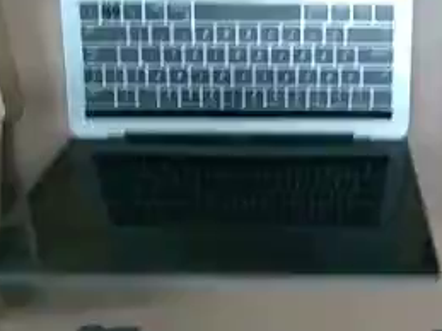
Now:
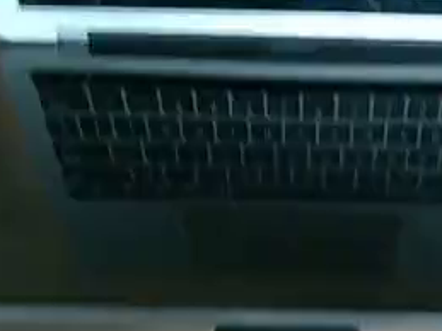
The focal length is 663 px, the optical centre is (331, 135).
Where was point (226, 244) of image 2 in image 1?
[191, 251]
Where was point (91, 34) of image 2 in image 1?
[126, 133]
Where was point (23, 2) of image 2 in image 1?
[88, 116]
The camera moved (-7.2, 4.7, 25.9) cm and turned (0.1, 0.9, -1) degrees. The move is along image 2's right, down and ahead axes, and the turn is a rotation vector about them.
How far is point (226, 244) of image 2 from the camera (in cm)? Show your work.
In image 1: (191, 251)
Lens distortion: small
Without the rotation = (191, 251) rotated by (-0.1, -0.9, 1) degrees = (178, 250)
Disparity in x = 178 − 226 = -48 px
Pixels from centre = 178 − 331 = -153 px
Depth = (focal length × move right − pixels from centre × move ahead) ÷ disparity = (663 × (-7.2) − (-153) × 25.9) ÷ (-48) = (-4773.6 − (-3962.7)) ÷ (-48) = -810.9 ÷ (-48) = 16.9 cm
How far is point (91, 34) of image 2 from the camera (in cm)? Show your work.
In image 1: (126, 133)
Lens distortion: small
Without the rotation = (126, 133) rotated by (-0.1, -0.9, 1) degrees = (115, 130)
Disparity in y = 130 − 34 = 96 px
Pixels from centre = 130 − 135 = -5 px
Depth = (focal length × move down − pixels from centre × move ahead) ÷ disparity = (663 × 4.7 − (-5) × 25.9) ÷ 96 = (3116.1 − (-129.5)) ÷ 96 = 3245.6 ÷ 96 = 33.8 cm
